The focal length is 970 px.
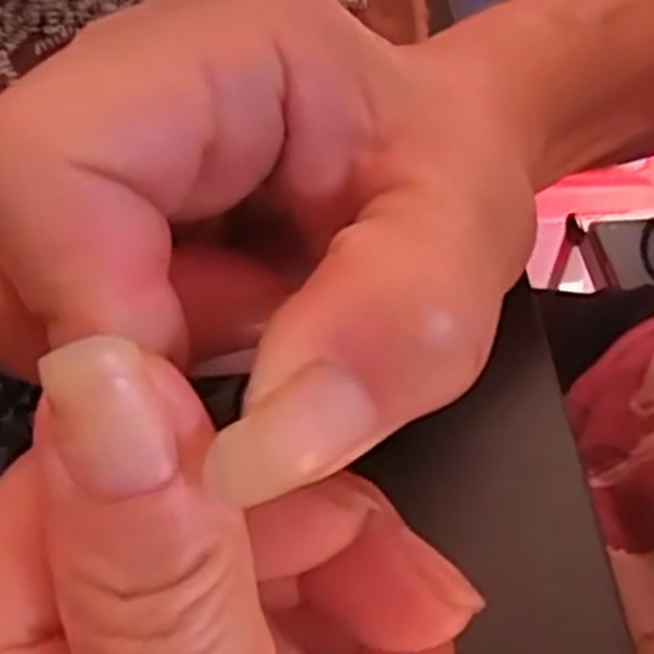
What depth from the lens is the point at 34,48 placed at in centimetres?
33.8

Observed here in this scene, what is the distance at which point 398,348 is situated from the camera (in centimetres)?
12.0

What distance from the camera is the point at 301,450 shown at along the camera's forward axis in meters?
0.12

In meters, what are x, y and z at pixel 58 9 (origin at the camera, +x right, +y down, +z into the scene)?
(-0.098, -0.116, 0.343)

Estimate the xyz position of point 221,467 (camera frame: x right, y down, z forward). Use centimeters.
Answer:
(-1.2, 1.6, 11.7)

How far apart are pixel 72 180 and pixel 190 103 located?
0.02 metres

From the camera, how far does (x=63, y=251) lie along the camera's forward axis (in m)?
0.12

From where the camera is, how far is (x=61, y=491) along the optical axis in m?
0.12

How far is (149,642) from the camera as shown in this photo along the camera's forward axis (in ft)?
0.39

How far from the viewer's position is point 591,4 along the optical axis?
0.23m

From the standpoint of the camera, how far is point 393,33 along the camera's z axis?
352mm

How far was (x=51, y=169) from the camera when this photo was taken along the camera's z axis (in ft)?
0.38

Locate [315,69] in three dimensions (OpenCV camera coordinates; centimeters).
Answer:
(-0.2, -3.6, 13.2)

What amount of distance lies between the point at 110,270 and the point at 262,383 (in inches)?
0.92
